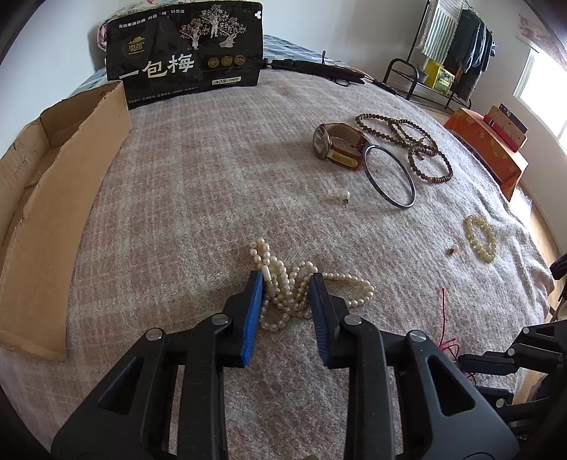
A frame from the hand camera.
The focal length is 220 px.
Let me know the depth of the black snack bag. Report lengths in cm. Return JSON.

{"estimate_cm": 21.6}

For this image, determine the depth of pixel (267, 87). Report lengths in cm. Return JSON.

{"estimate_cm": 29.6}

